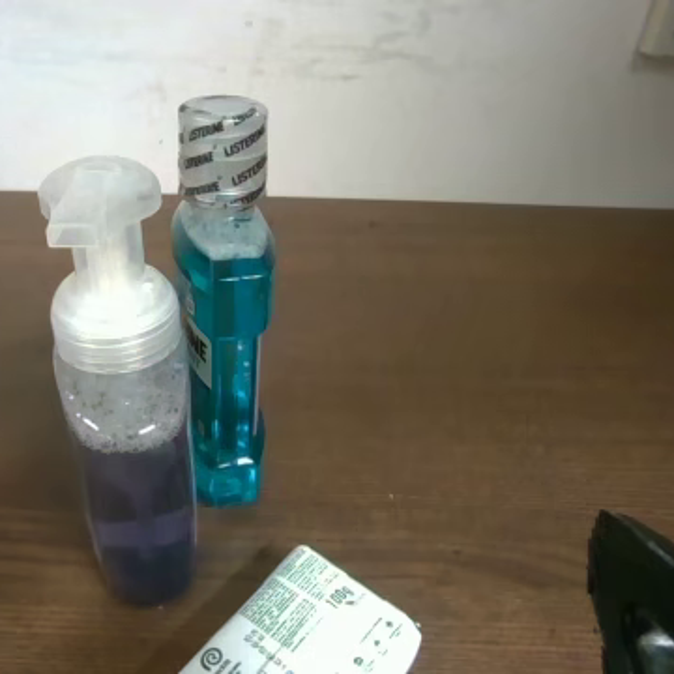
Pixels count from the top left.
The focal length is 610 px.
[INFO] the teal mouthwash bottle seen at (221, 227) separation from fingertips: 14.1 cm
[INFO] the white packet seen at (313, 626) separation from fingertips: 13.1 cm
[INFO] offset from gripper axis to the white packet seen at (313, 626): right: 2.1 cm, down: 10.5 cm
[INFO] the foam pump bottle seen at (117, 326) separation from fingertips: 10.3 cm
